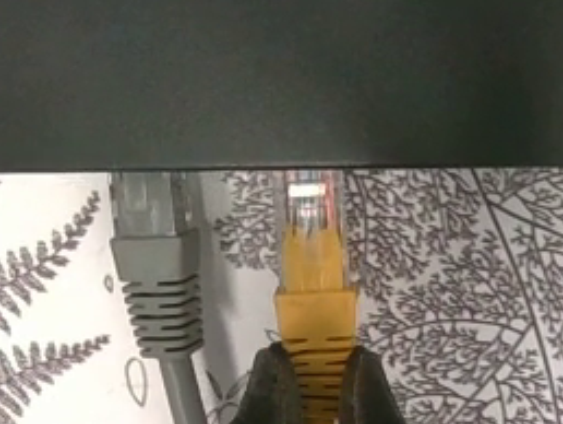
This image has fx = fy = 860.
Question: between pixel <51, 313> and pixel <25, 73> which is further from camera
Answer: Pixel <51, 313> is further.

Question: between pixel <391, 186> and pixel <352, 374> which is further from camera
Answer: Pixel <391, 186> is further.

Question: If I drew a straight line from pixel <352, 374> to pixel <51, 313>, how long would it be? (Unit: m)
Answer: My estimate is 0.073 m.

